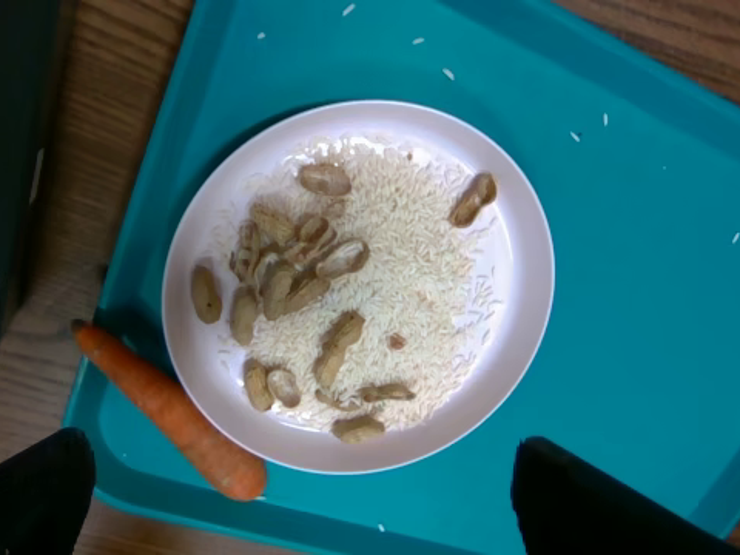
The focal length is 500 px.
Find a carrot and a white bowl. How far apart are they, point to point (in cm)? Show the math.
Carrot: pixel (230, 467), depth ~ 24.5 cm
White bowl: pixel (306, 449), depth ~ 26.3 cm
Offset across the image ~ 3.7 cm
Depth offset = 26.3 - 24.5 = 1.8 cm
Distance = sqrt(offset across the image**2 + depth offset**2) = sqrt(3.7**2 + 1.8**2) = 4.1 cm
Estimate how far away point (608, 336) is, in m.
0.280
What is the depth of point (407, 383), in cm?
26.4
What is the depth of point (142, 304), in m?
0.239
